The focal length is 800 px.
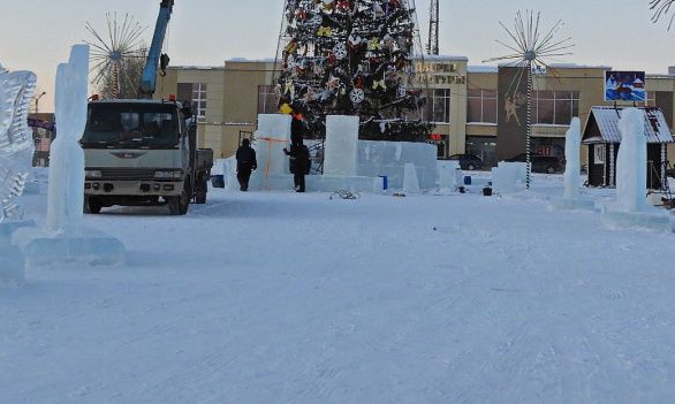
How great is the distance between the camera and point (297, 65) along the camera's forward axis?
26073 mm

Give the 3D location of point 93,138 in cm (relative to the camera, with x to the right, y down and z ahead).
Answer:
(-422, -111, 1379)

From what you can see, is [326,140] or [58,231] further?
[326,140]

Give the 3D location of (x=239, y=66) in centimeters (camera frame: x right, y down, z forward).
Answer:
(-670, -930, 5389)

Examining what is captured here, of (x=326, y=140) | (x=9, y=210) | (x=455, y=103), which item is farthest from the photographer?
(x=455, y=103)

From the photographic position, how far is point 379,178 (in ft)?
78.7

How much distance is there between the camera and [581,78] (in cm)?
5405

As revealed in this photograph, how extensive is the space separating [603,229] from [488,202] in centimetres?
748

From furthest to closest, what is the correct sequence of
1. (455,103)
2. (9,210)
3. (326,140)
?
(455,103) → (326,140) → (9,210)

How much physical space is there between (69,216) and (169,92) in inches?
2017

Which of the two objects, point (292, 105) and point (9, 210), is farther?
point (292, 105)

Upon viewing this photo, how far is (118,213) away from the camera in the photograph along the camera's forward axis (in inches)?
568

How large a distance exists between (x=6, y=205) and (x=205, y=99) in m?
50.3

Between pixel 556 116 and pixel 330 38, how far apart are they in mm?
32773

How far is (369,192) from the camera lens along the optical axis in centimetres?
2338

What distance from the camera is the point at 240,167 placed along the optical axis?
2223cm

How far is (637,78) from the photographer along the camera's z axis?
32.2 metres

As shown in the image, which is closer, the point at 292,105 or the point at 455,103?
the point at 292,105

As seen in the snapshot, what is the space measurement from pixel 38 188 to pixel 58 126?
1265 cm

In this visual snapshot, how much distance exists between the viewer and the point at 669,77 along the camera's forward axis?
175 ft

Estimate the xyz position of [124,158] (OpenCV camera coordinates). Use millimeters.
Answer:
(-3627, -762, 13608)

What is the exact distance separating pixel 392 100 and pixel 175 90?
109 feet

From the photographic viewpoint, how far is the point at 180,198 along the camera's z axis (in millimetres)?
13824
